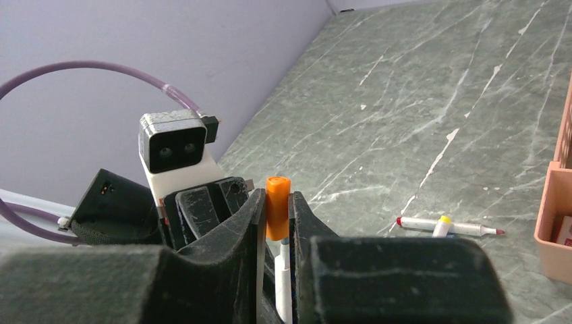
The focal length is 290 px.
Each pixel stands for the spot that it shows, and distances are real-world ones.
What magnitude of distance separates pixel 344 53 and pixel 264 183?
14.03 inches

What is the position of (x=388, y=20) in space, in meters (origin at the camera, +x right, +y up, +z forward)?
(0.215, 0.312, 0.647)

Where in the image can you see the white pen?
(284, 277)

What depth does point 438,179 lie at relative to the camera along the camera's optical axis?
0.38 meters

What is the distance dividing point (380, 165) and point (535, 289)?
0.754ft

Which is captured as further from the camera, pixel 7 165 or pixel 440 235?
pixel 7 165

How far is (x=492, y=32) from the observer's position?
452mm

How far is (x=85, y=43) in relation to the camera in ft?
1.86

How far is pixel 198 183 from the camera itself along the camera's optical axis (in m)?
0.23

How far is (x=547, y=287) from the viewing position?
0.26m

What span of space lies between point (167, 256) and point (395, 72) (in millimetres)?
570

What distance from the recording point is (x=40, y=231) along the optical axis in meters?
0.28

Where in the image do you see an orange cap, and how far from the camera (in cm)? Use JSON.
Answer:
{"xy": [277, 206], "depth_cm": 14.2}

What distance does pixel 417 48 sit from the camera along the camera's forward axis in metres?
0.54

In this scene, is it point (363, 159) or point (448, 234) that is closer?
point (448, 234)

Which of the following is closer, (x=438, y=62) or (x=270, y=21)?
(x=438, y=62)

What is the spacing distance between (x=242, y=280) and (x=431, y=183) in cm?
36.6

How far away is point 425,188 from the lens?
1.251 feet

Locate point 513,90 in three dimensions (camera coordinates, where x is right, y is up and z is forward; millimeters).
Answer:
(292, 92, 380)
